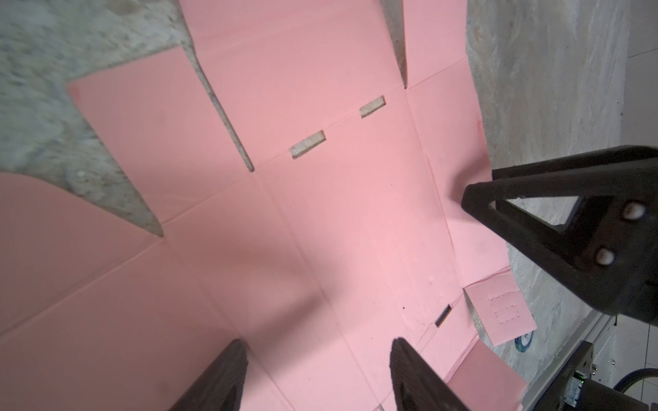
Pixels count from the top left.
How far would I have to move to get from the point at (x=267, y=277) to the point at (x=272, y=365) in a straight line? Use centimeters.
3.9 centimeters
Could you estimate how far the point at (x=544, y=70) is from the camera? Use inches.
That's 9.0 inches.
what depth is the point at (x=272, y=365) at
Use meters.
Depth: 0.106 meters.
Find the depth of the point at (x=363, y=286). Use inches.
It's about 5.1 inches away.
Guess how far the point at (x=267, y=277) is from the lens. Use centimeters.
Roughly 10.1 centimeters.
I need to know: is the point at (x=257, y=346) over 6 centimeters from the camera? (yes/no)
Yes.
